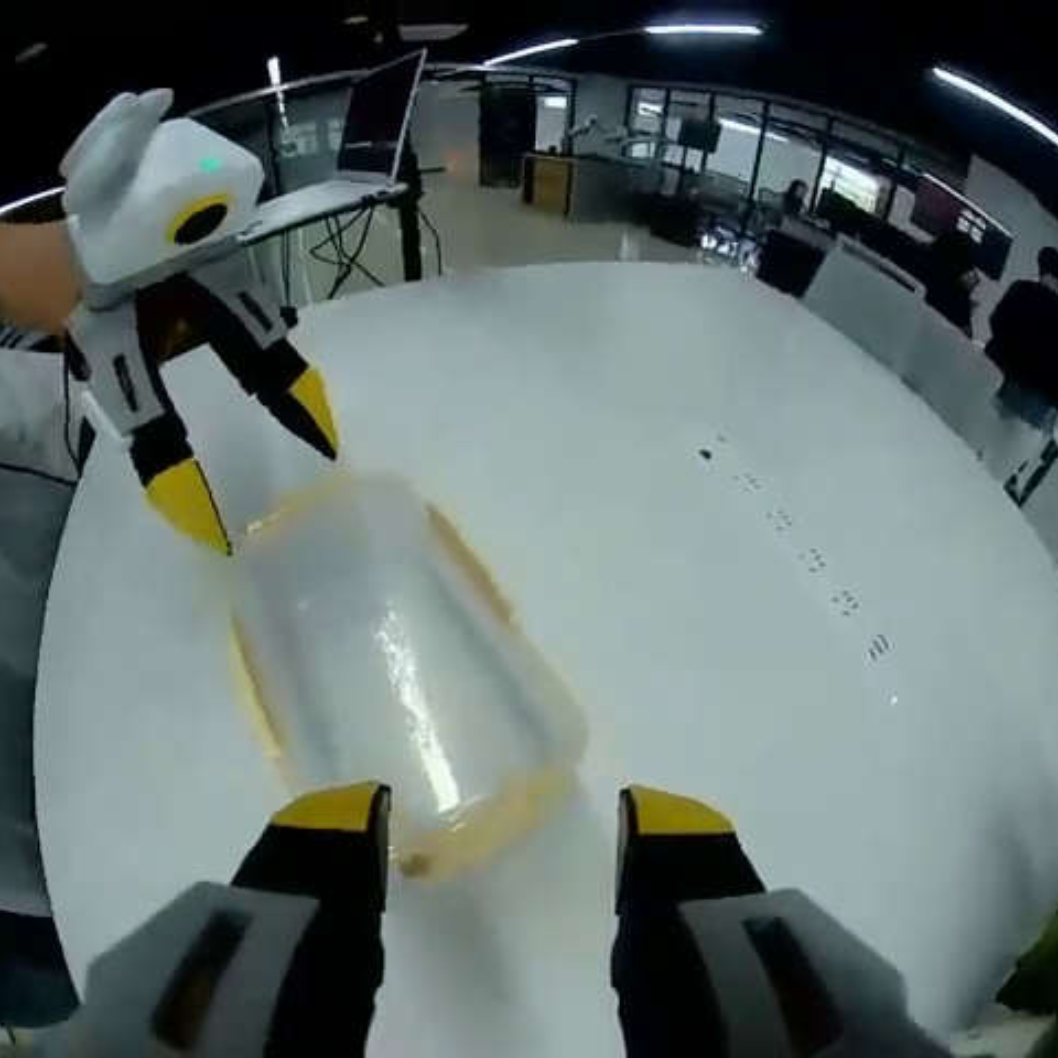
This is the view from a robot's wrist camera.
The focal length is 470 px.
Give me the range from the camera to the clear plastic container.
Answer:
26.0 cm
